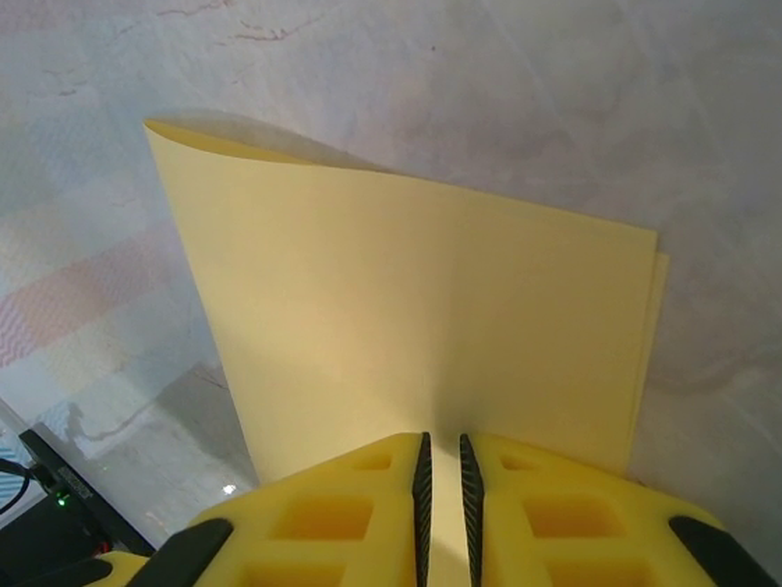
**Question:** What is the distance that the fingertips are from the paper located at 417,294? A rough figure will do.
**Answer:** 3 centimeters

